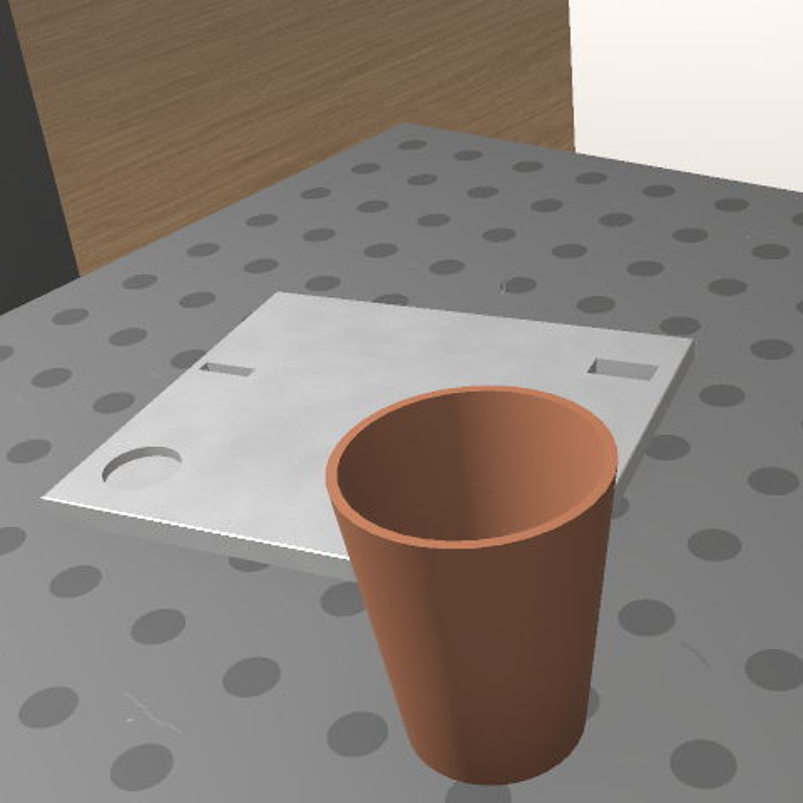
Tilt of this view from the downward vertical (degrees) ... 60°
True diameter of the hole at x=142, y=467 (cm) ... 3.0 cm
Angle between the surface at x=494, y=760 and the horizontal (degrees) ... 83°
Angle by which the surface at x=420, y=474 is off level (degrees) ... 82°
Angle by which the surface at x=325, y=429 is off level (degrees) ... 0°
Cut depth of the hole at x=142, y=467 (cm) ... 0.5 cm
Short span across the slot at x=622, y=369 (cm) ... 1.2 cm
